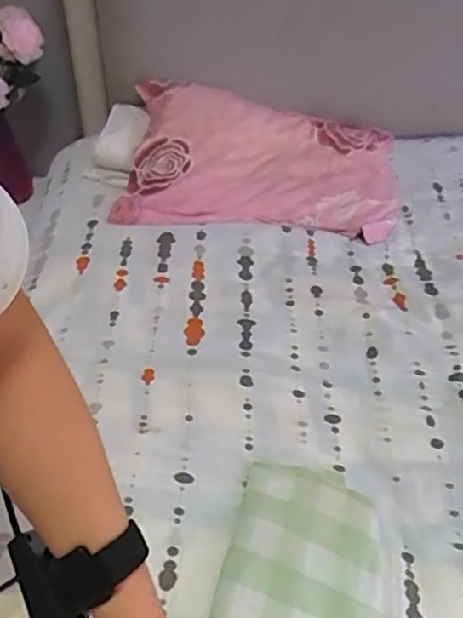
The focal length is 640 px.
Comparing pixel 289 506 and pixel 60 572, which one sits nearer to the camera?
pixel 60 572

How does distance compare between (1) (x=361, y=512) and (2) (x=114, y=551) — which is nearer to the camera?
(2) (x=114, y=551)

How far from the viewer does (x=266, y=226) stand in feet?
3.212

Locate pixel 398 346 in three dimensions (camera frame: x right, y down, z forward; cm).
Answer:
(20.7, 4.7, 81.5)

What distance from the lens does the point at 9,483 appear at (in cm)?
36.6

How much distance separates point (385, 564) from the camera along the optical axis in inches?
23.49

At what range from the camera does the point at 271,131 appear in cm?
110.1

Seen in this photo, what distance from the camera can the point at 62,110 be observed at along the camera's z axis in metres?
1.245

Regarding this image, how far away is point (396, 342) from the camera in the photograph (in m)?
0.818

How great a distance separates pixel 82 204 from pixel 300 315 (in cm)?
41.6

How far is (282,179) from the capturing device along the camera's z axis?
3.445 ft

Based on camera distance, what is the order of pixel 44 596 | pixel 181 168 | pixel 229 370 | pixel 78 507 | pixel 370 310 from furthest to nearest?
pixel 181 168
pixel 370 310
pixel 229 370
pixel 44 596
pixel 78 507

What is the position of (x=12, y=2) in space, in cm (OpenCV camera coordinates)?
(-39.0, -54.2, 115.6)

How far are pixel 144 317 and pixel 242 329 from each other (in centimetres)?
12.9

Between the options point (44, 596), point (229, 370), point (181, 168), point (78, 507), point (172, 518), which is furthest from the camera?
point (181, 168)

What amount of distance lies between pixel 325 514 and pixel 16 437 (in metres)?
0.360

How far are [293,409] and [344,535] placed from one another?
164 mm

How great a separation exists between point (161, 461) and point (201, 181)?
1.660 ft

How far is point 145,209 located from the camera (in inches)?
38.77

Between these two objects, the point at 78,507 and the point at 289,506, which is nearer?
the point at 78,507

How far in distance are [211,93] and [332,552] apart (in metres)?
0.767

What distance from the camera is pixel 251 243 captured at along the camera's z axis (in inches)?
37.24

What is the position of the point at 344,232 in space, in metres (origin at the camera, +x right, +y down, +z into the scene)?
(0.169, -0.114, 0.996)
